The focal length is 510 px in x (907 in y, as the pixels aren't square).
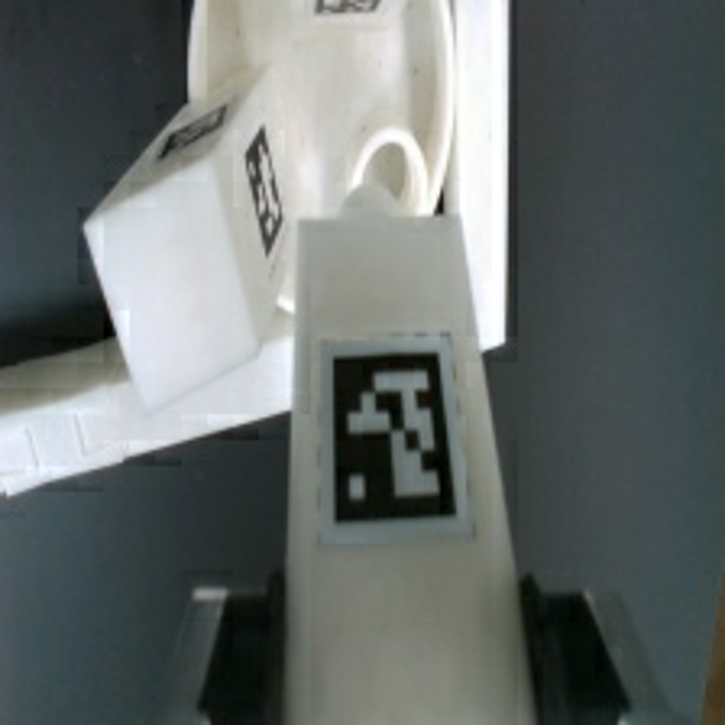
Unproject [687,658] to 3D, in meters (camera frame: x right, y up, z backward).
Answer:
(0.213, -0.113, -0.341)

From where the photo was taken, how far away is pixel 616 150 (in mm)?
246

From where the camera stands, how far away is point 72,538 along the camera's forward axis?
0.26 m

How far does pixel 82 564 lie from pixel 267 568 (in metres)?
0.10

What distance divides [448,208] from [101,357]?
15.9 cm

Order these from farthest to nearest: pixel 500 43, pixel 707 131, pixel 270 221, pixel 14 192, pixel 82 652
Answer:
pixel 82 652 > pixel 707 131 > pixel 14 192 > pixel 500 43 > pixel 270 221

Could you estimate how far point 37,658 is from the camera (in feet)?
0.92

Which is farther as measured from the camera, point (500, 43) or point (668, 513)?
point (668, 513)

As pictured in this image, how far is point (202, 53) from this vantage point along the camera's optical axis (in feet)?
0.62

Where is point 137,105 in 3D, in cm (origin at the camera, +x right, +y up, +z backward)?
(-9.7, 6.0, -21.6)

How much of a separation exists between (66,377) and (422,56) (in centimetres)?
17.4

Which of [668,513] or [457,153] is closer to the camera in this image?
[457,153]

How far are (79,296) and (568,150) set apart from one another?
0.753 feet

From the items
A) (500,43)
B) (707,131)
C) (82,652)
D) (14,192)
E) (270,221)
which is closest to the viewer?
(270,221)

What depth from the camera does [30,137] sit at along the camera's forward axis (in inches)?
8.42

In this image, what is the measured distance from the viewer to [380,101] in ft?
0.72

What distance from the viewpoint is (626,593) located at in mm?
319

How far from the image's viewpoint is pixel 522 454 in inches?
11.18

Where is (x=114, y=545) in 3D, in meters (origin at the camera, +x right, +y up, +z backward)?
(-0.132, -0.055, -0.268)

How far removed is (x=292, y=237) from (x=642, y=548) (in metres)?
0.25

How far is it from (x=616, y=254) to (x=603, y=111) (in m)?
0.04

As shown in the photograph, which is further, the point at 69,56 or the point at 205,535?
the point at 205,535

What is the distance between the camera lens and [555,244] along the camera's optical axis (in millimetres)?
255
